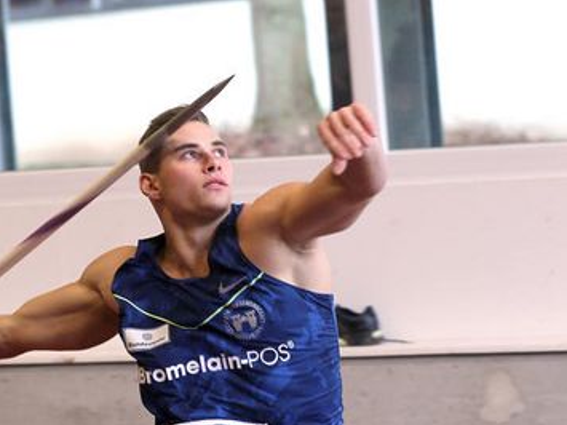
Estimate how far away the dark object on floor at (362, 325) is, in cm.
976.6
